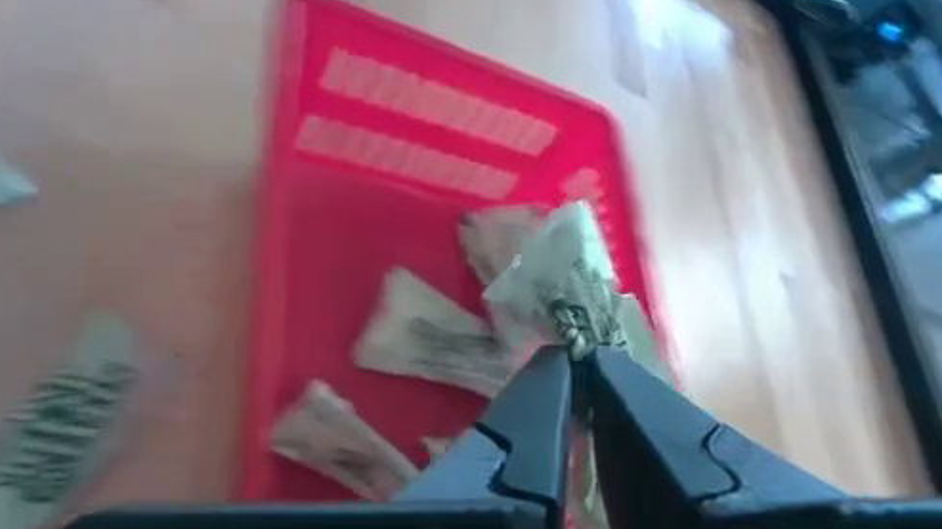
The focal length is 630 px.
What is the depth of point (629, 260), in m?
0.194
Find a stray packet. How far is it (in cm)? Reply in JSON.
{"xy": [321, 438], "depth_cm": 14.6}
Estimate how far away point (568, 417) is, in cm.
8.0
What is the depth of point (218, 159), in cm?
18.4
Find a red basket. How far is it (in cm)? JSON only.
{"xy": [419, 134], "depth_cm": 19.9}
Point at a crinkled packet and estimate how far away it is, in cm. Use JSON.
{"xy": [50, 449], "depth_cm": 12.5}
